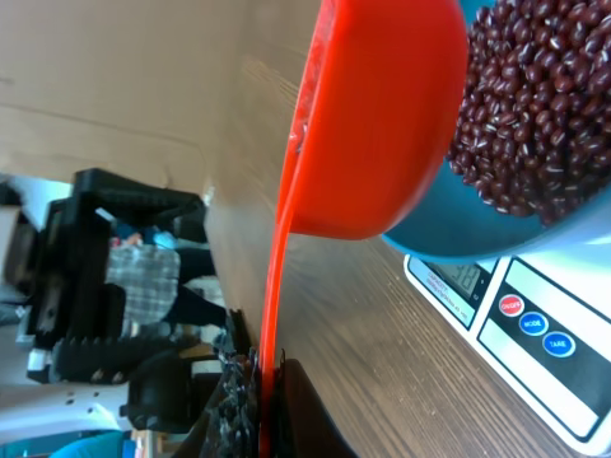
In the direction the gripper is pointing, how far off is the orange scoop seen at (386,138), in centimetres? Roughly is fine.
About 2 centimetres.

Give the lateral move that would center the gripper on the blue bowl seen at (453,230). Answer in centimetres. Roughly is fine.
Right 8 centimetres.

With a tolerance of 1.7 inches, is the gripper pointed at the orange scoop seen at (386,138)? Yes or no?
No.

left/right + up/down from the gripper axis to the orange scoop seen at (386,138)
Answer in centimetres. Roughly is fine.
Right 2 centimetres; up 5 centimetres.

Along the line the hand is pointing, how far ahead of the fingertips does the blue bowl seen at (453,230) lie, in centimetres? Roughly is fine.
About 9 centimetres.

